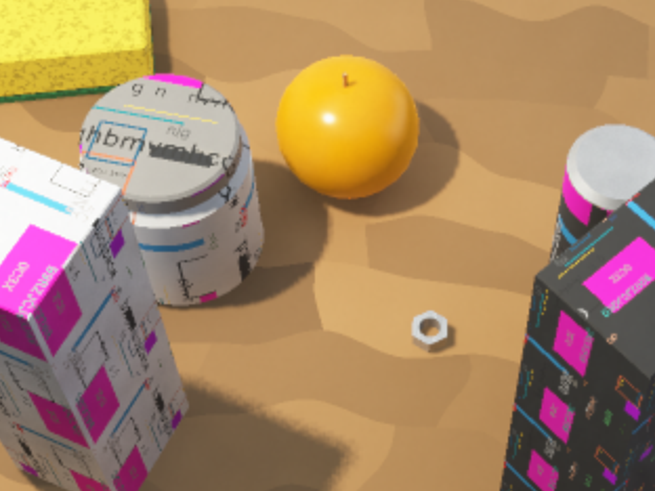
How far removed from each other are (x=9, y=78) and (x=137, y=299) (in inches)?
10.64

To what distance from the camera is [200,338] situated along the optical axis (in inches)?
30.67

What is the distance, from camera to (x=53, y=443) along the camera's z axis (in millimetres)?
674

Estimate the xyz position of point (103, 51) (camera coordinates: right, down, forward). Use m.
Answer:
(-0.132, -0.115, 0.843)

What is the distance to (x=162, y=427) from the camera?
2.393 feet

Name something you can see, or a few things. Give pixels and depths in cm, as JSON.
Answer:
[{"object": "jar", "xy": [179, 183], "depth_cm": 70.7}, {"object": "sponge", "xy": [55, 32], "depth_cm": 85.0}, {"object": "box", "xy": [49, 317], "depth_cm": 56.4}]

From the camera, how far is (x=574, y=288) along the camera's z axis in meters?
0.46

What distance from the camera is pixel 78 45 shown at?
2.769 ft

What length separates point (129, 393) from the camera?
670mm

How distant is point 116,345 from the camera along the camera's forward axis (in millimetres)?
635

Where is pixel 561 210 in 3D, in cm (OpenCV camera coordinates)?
(12.0, -1.8, 69.8)

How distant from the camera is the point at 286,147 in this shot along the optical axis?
2.586ft
